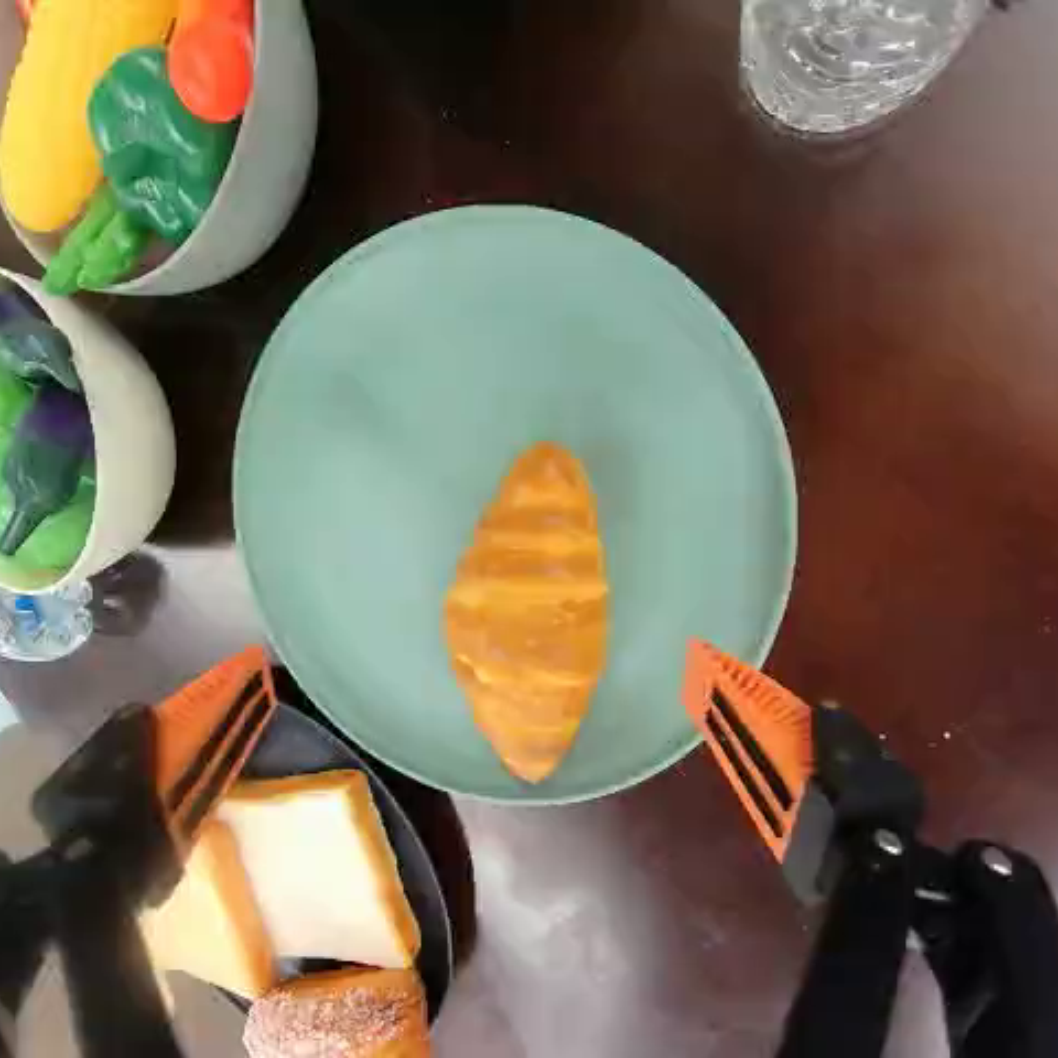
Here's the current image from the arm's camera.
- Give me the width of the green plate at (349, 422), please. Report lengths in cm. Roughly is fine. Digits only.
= 25
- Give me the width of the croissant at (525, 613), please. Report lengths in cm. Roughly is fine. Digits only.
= 6
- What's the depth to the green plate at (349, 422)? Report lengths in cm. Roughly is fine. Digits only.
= 24
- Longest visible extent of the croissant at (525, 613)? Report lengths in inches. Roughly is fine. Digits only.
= 5
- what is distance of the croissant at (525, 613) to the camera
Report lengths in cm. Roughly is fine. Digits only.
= 19
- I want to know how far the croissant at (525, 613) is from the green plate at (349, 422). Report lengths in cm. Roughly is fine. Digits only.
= 12
